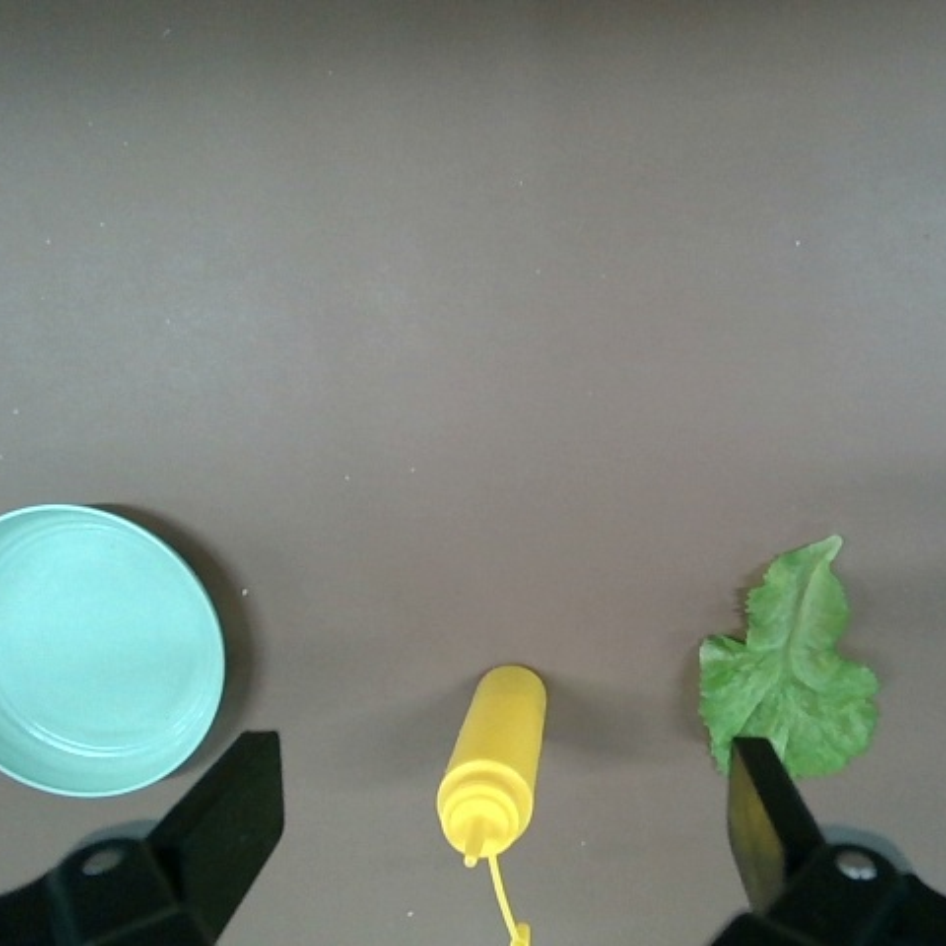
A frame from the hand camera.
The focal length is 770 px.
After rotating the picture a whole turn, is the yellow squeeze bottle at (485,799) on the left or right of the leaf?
left
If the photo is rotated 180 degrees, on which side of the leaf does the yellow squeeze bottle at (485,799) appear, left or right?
right
